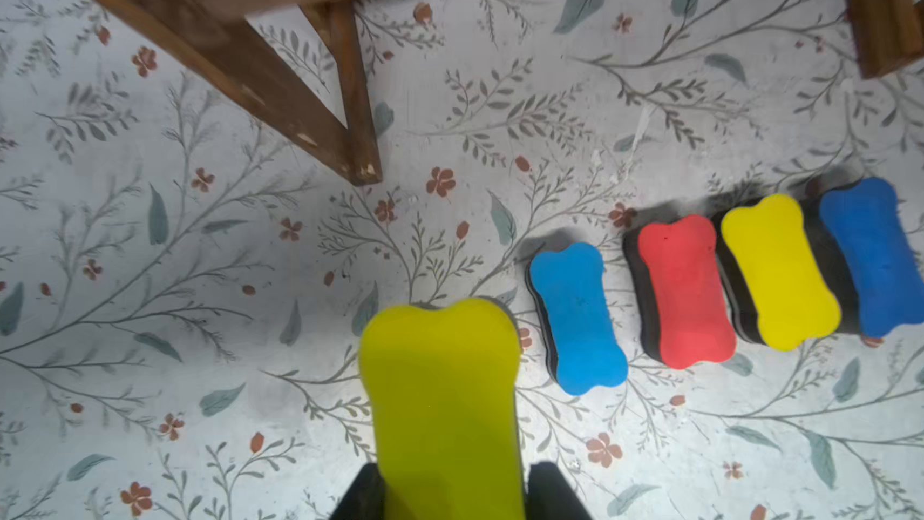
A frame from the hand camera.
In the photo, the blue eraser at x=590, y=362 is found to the right of the gripper.
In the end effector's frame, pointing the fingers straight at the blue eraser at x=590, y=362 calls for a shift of 68 mm right and 30 mm down.
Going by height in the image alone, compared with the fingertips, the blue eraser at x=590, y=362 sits higher.
